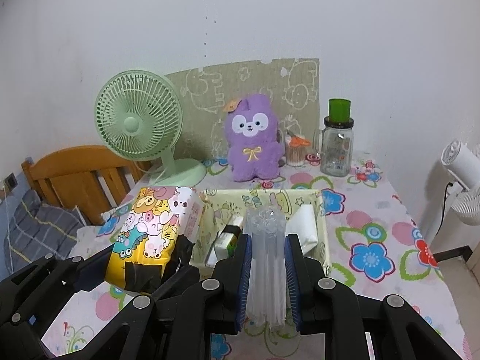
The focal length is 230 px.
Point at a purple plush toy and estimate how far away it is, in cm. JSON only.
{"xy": [252, 138], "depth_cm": 52.2}
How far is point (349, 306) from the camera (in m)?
0.063
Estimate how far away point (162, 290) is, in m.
0.091
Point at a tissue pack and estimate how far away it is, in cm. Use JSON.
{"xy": [152, 226], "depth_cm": 12.1}
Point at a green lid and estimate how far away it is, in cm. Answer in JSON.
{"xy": [339, 111], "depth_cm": 46.1}
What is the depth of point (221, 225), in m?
0.387
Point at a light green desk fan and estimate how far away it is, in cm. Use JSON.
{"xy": [139, 124], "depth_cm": 39.2}
